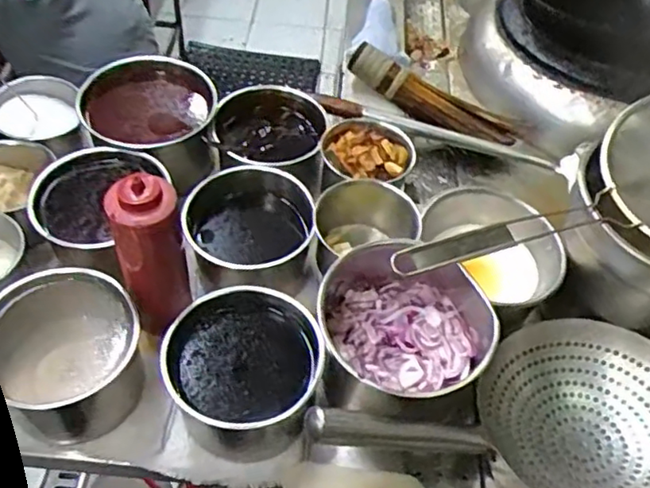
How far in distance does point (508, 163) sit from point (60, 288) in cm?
69.2

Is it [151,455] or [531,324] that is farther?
[531,324]

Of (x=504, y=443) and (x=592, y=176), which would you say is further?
(x=592, y=176)

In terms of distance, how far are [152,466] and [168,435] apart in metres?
0.034

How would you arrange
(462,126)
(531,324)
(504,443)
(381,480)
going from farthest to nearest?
(462,126)
(531,324)
(504,443)
(381,480)

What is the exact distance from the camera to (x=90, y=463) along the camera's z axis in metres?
0.662

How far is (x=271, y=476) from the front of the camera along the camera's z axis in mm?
658

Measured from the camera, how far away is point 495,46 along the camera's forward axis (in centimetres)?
107.4

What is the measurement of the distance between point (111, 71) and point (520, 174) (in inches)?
25.78

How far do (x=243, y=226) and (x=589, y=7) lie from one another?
2.605 feet

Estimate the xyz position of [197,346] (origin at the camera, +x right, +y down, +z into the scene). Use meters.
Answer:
(-0.133, 0.107, 0.663)

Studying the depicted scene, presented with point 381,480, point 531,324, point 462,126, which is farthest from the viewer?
point 462,126

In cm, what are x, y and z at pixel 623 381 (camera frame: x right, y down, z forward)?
(33.9, 15.7, 72.1)

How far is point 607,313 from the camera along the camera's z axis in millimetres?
724

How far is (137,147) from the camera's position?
2.669 ft

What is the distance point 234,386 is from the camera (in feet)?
2.105

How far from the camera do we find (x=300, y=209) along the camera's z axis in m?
0.844

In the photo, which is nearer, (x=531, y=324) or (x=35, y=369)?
(x=35, y=369)

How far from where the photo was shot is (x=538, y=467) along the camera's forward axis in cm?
66.9

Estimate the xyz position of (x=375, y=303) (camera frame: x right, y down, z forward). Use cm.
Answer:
(5.5, 6.5, 69.7)

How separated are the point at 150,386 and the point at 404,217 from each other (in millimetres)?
364

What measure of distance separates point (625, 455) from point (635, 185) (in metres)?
0.294

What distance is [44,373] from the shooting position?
25.80 inches
